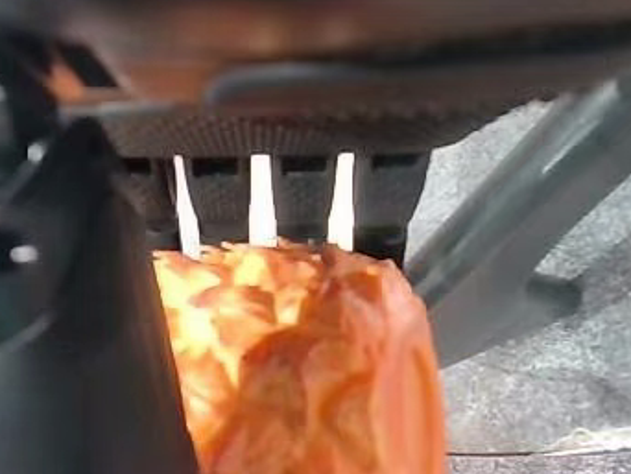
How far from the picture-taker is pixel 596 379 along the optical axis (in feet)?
2.190

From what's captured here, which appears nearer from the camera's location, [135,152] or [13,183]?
[13,183]

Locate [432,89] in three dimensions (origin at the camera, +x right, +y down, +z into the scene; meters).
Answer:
(0.012, -0.016, 0.066)

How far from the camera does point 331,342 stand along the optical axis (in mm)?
94

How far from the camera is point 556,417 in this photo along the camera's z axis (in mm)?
696

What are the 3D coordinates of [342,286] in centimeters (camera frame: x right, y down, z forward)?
(0.4, 0.9, 10.1)

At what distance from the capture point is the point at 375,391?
9.3 centimetres

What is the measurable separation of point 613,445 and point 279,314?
0.695 m

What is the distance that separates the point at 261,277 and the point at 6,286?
6.0 cm

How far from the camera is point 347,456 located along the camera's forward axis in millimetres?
87

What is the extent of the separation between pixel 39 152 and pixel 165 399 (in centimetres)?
3.2

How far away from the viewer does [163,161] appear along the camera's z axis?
4.42 inches

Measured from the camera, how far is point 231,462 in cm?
8.1

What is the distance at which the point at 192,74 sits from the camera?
58 mm

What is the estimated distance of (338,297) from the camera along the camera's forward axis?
99mm

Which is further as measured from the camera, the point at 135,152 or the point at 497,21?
the point at 135,152

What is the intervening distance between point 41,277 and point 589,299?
27.69 inches

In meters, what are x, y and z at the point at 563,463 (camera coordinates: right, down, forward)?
(0.301, 0.279, 0.692)

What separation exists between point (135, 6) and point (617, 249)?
0.688m
